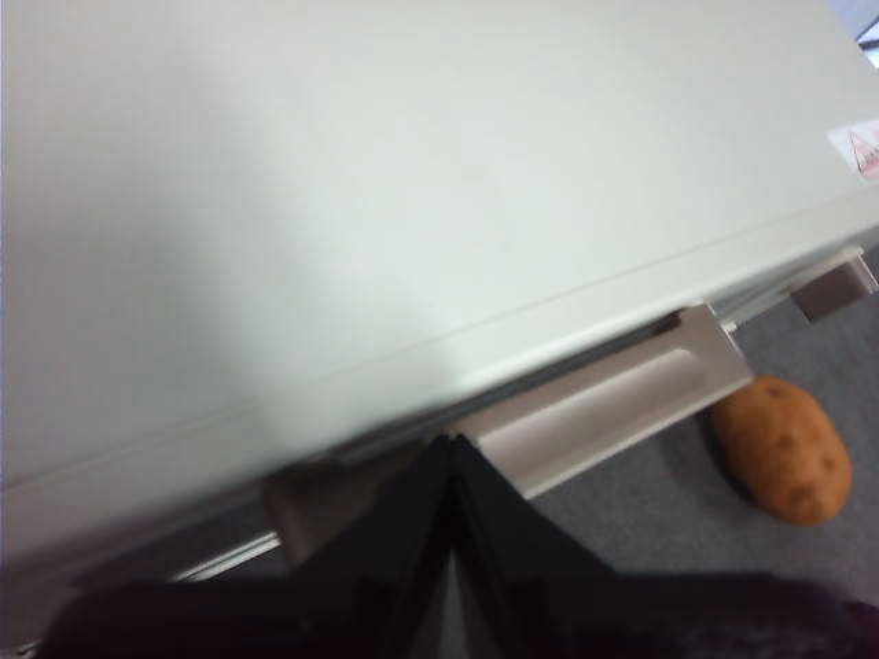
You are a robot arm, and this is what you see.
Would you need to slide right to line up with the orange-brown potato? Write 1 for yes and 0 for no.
1
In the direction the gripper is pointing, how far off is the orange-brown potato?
around 20.8 cm
